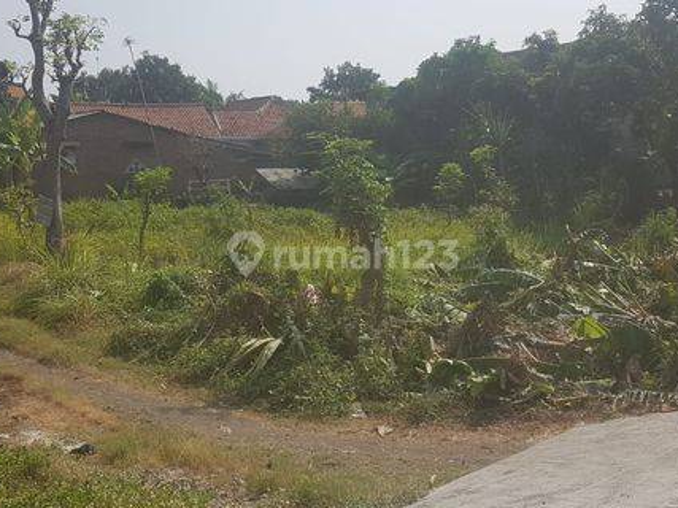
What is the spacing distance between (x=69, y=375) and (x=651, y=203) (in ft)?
47.7

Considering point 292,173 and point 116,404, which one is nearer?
point 116,404

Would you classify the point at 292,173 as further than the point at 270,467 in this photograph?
Yes

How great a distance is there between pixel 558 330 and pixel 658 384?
166cm

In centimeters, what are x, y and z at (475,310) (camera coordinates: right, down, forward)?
(142, 58, 963)

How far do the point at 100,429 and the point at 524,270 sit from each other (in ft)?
19.6

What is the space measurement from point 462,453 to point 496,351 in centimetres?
205

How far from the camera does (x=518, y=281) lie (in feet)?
36.1

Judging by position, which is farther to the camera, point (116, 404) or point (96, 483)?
point (116, 404)

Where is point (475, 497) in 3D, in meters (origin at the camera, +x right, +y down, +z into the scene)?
(0.84, 1.49, 5.68)

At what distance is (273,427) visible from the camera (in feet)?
27.2

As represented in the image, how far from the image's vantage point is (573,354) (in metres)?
9.26

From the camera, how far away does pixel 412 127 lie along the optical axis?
28444mm

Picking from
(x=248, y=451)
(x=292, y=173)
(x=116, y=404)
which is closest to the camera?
(x=248, y=451)

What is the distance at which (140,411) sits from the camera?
8.73 meters

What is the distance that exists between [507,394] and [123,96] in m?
50.0

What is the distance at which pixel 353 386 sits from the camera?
906 centimetres

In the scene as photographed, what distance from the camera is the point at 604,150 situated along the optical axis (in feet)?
73.0

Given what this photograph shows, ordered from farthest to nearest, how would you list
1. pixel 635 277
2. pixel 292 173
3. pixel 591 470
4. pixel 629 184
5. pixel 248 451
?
pixel 292 173 → pixel 629 184 → pixel 635 277 → pixel 248 451 → pixel 591 470

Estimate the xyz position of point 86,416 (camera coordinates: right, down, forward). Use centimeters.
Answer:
(-225, 145, 828)

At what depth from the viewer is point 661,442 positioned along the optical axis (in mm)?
6264

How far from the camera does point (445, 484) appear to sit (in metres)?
6.27

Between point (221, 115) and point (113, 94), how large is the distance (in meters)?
19.8
